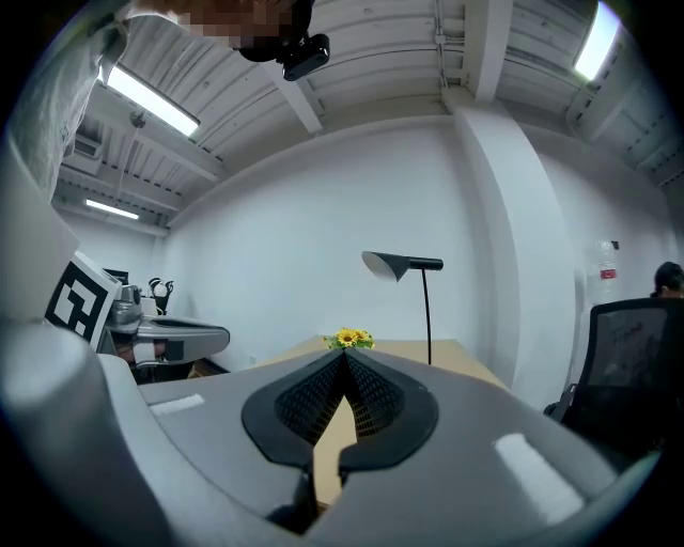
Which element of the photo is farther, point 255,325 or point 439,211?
point 255,325

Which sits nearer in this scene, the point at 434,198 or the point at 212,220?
the point at 434,198

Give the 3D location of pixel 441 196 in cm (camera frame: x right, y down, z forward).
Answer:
(74.7, -56.0, 106.4)

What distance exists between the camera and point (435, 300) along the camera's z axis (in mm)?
994

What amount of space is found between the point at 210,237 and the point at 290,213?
4.822ft

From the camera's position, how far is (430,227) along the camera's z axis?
1.071 meters

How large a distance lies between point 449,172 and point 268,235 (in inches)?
68.08

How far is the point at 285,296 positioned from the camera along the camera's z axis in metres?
1.359

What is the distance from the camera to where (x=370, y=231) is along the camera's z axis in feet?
3.944

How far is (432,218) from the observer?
3.518 feet

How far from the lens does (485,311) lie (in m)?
0.884

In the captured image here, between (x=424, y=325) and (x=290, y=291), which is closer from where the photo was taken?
(x=424, y=325)

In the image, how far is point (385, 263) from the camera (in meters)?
0.473

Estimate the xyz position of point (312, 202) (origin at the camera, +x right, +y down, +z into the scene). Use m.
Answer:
(-0.289, -0.609, 1.394)

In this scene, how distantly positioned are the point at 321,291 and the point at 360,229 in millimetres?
577

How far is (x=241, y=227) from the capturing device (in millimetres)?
1670

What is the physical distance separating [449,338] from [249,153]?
9.777 ft
